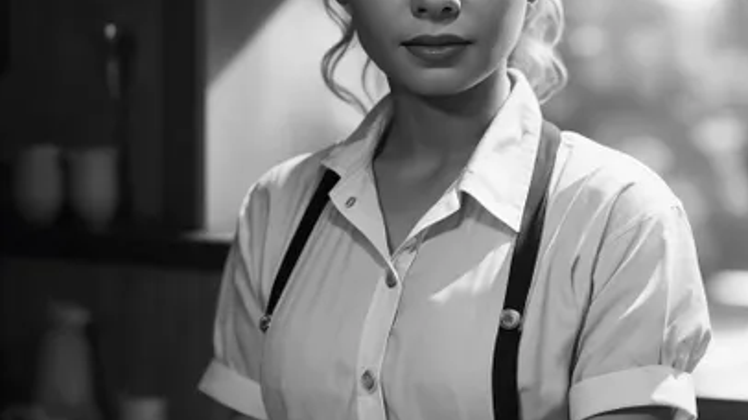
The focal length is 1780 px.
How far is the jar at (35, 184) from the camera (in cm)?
373.4
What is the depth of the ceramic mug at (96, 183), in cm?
369.3
